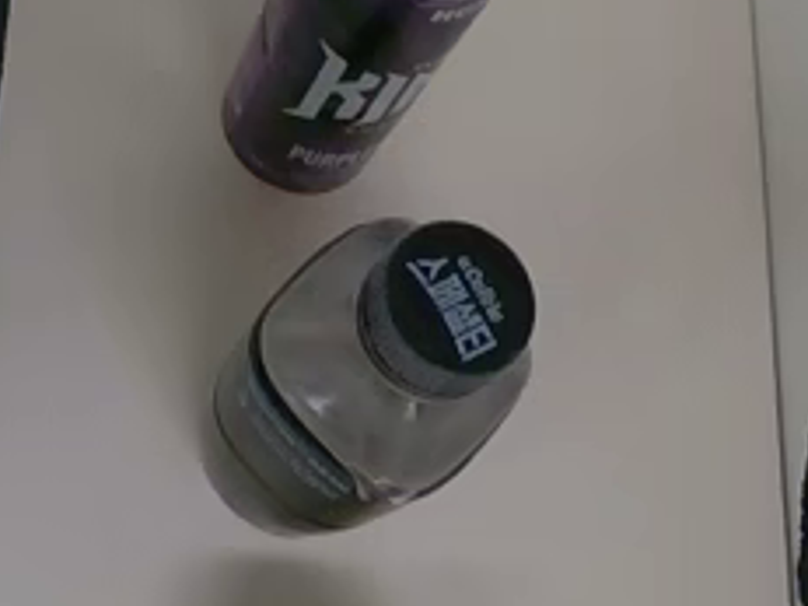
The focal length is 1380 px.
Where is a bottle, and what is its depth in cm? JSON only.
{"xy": [379, 369], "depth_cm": 32.6}
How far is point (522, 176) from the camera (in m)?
0.53
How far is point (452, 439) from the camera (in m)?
0.35
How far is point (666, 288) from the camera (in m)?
0.54
